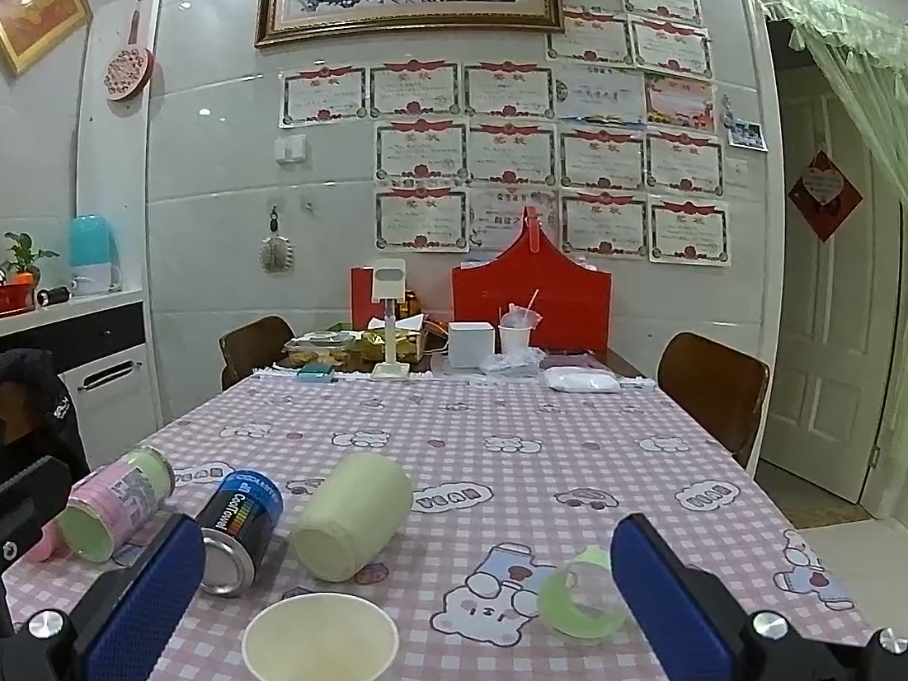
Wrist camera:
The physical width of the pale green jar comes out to 7 cm.
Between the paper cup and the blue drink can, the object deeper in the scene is the blue drink can.
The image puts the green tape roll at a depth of 33 cm.
